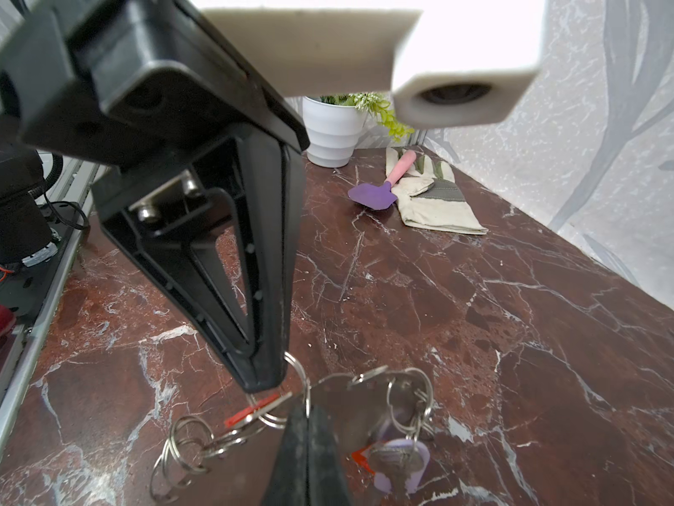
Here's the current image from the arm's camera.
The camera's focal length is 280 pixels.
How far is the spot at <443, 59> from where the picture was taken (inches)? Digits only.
3
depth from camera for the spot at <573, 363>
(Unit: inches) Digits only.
13
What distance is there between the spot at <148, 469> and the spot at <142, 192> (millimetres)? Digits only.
205
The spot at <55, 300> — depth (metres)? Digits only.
0.26
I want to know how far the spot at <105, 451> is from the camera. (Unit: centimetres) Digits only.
19
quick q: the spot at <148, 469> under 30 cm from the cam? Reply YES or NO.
YES
